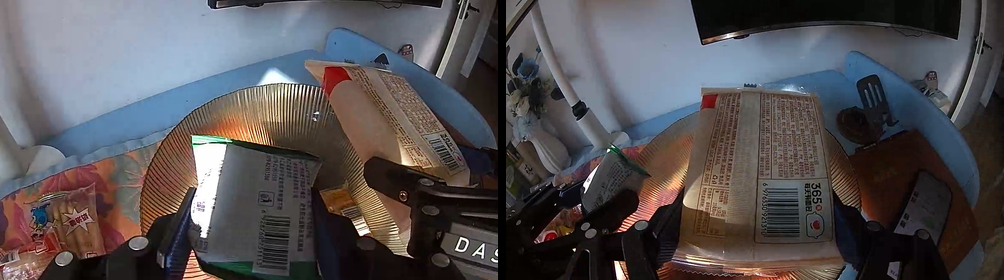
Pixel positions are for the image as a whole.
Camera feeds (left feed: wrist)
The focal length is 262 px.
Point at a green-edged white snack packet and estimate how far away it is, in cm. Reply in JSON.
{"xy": [256, 205], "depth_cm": 10.0}
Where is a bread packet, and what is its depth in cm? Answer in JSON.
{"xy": [392, 121], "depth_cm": 14.8}
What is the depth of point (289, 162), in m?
0.114
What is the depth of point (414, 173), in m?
0.111
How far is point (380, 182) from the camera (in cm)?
12.7
